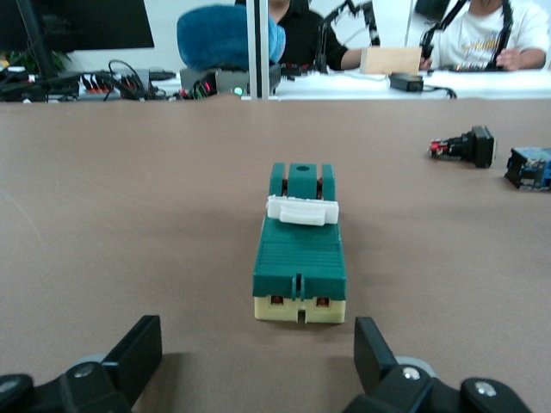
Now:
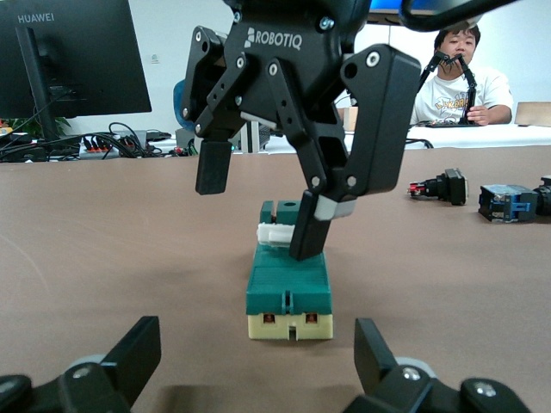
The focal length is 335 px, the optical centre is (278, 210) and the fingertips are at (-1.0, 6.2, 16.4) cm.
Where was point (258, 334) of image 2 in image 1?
[265, 315]
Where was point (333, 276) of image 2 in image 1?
[346, 250]
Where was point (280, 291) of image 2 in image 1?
[290, 273]
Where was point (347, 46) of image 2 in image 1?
out of view
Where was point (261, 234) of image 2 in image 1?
[271, 209]
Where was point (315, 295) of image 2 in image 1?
[329, 280]
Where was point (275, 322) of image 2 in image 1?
[284, 303]
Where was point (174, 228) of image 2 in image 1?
[177, 184]
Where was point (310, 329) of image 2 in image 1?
[320, 313]
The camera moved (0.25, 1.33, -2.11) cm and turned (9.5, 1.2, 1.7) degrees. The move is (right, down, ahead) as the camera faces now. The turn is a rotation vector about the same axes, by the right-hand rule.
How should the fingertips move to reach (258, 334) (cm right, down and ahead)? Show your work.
Match in image 1: (265, 315)
Lens distortion: small
Without the rotation = (265, 315) rotated by (-9.5, -1.2, -1.7) degrees = (261, 381)
Parallax in y = 381 - 334 = 47 px
Pixels from centre = 381 - 210 = 171 px
Depth = (focal length × move down - pixels from centre × move ahead) / parallax = (335 × 1.33 - 171 × (-2.11)) / 47 = (445.55 - (-360.81)) / 47 = 806.36 / 47 = 17.2 cm
Right of the camera = (x - centre x) × depth / focal length = (258 - 278) × 17.2 / 335 = -1.0 cm
Down from the camera = (y - centre y) × depth / focal length = (334 - 210) × 17.2 / 335 = 6.4 cm
Offset = (right, down, depth) - fingertips = (-1.0, 6.4, 17.2) - (-1.0, 6.2, 16.4) = (0.0, 0.2, 0.8) cm
Is that point where the fingertips would close? maybe
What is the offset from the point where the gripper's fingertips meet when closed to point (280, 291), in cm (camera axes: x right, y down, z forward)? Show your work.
Match in image 1: (290, 273)
Lens distortion: small
Without the rotation = (290, 273) rotated by (-9.5, -1.2, -1.7) degrees = (286, 333)
Parallax in y = 333 - 291 = 42 px
Pixels from centre = 333 - 210 = 123 px
Depth = (focal length × move down - pixels from centre × move ahead) / parallax = (335 × 1.33 - 123 × (-2.11)) / 42 = (445.55 - (-259.53)) / 42 = 705.08 / 42 = 16.8 cm
Right of the camera = (x - centre x) × depth / focal length = (280 - 278) × 16.8 / 335 = 0.1 cm
Down from the camera = (y - centre y) × depth / focal length = (291 - 210) × 16.8 / 335 = 4.1 cm
Offset = (right, down, depth) - fingertips = (0.1, 4.1, 16.8) - (-1.0, 6.2, 16.4) = (1.1, -2.1, 0.4) cm
Is that point where the fingertips would close? no
